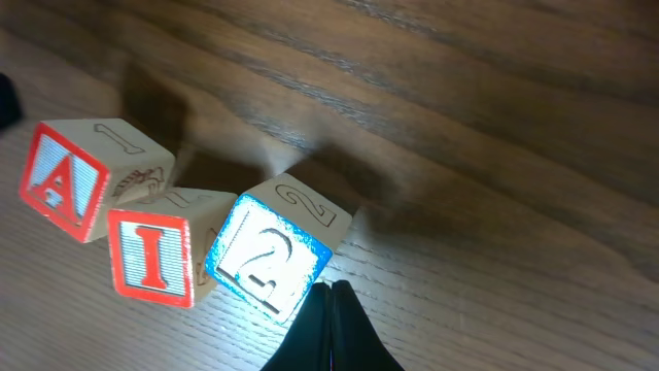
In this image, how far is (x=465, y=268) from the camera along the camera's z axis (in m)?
0.11

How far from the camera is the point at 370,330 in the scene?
0.225ft

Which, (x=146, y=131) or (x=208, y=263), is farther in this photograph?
(x=146, y=131)

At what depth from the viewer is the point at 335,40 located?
105 mm

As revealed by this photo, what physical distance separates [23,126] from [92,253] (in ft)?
0.20

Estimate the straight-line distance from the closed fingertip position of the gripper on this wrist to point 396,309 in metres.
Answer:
0.04

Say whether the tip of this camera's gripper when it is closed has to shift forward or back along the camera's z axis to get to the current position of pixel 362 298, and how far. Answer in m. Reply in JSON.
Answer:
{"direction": "forward", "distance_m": 0.026}

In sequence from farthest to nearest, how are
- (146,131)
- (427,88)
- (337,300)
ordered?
1. (146,131)
2. (427,88)
3. (337,300)

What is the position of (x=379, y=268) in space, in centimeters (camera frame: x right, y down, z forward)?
(1.9, 2.9, 11.7)

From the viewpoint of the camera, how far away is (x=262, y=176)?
0.12 metres

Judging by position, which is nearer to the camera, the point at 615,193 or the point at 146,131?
the point at 615,193

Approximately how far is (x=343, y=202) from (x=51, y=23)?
13.2cm

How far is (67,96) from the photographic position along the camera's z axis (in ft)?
0.44

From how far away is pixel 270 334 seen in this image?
5.28 inches

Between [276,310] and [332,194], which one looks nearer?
[276,310]

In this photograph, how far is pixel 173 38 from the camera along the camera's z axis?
11.8 centimetres

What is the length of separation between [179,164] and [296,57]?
0.198ft

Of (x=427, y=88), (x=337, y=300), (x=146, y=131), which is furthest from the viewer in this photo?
(x=146, y=131)

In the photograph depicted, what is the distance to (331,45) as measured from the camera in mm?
105

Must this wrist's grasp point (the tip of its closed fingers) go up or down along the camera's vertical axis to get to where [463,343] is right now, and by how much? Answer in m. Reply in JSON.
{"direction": "down", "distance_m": 0.020}

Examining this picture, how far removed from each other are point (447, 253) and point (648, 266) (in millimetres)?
55

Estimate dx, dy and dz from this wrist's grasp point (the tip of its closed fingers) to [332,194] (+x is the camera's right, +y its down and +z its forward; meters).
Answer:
(0.002, -0.031, 0.020)

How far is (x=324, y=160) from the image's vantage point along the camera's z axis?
113 mm

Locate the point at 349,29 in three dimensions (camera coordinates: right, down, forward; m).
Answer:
(0.007, -0.048, 0.103)

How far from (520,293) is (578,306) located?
1.7cm

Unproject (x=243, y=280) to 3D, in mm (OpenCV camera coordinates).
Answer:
(-23, 27, 94)

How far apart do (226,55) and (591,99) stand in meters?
0.11
